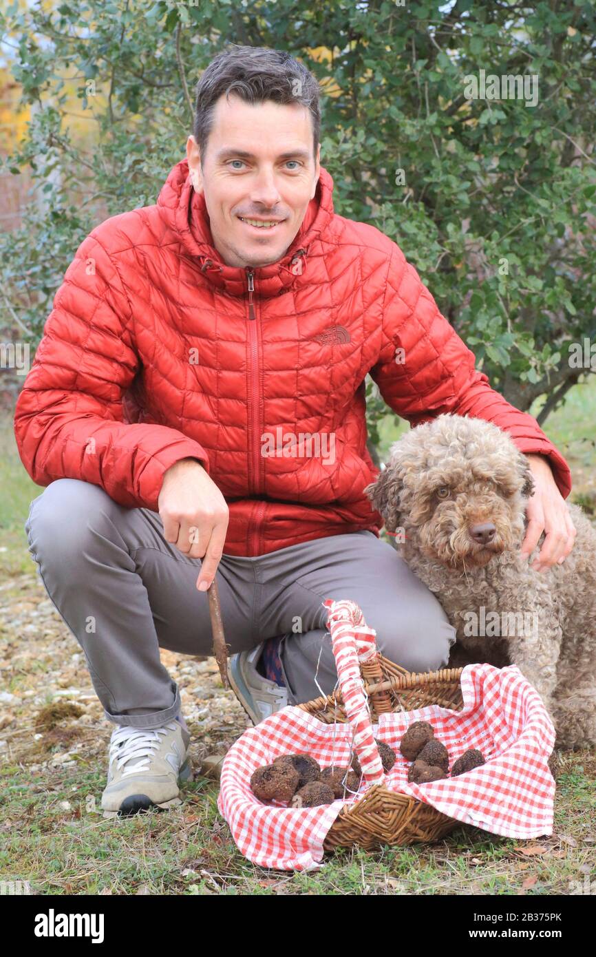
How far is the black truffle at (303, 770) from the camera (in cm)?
280.5
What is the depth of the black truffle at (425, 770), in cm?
271.3
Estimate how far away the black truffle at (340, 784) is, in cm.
280.1
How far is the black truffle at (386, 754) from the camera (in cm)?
286.1
